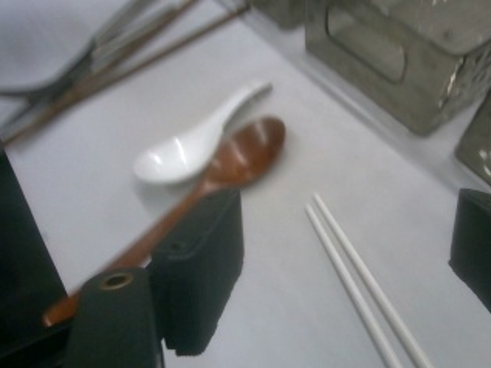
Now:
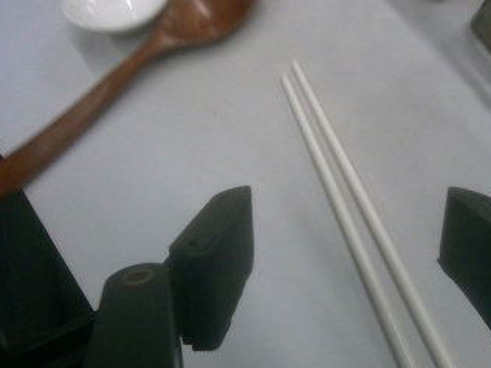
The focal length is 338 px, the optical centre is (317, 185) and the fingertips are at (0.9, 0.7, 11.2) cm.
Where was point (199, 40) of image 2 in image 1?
[237, 183]
